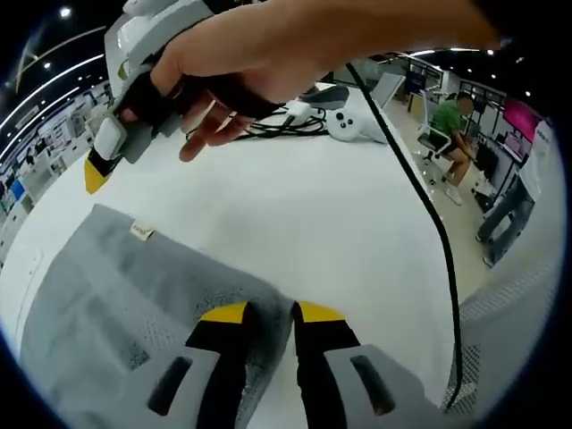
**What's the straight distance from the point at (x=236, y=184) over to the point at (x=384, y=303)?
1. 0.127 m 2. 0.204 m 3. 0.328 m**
2

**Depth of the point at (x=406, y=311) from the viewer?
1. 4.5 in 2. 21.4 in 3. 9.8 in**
1

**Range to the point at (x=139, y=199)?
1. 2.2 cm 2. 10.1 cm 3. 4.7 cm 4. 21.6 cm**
4

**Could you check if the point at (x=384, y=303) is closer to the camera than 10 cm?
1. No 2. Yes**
1

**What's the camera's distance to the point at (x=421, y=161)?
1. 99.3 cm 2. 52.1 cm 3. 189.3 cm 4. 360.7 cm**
3

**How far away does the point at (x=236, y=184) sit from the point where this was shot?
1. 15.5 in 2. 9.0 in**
2

